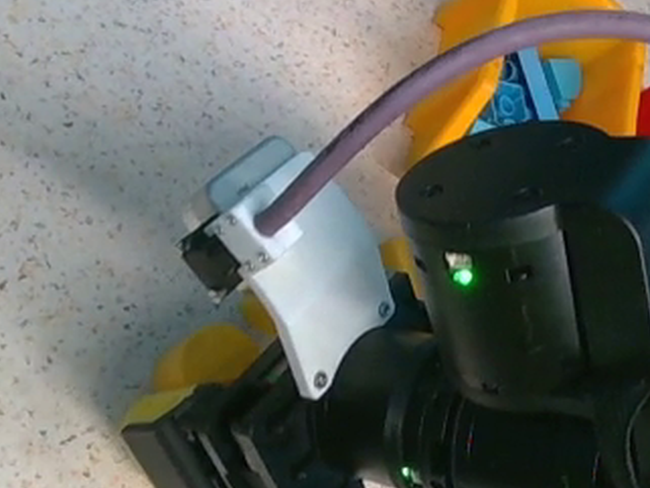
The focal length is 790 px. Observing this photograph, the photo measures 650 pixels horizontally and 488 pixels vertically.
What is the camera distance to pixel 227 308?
380 millimetres

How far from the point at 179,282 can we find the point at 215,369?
0.057m

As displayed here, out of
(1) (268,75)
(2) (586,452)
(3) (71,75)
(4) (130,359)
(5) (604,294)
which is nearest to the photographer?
(5) (604,294)

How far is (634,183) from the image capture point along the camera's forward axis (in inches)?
6.93

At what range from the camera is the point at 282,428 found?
0.266 metres

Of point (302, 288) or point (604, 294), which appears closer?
point (604, 294)

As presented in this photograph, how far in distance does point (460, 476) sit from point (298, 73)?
27.9cm

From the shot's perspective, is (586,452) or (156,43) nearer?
(586,452)

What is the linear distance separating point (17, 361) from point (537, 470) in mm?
212

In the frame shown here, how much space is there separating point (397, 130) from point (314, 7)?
86mm

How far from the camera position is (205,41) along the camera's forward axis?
425 mm

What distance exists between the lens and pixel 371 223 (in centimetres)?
44.5

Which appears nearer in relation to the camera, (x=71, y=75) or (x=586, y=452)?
(x=586, y=452)

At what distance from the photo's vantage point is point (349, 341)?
276 mm

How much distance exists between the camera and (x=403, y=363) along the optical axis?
25.7 cm

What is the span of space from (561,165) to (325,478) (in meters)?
0.150

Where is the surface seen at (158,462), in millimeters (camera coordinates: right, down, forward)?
(-61, 81, 289)

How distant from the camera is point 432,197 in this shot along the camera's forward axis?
200mm

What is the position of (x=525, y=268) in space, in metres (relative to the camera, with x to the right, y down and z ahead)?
(0.047, 0.006, 0.183)

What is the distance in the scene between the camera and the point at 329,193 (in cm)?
26.4

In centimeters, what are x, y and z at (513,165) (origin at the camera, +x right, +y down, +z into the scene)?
(4.8, -2.0, 20.0)

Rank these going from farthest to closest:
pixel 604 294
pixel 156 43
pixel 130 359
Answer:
pixel 156 43, pixel 130 359, pixel 604 294

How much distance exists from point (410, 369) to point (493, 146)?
8.1cm
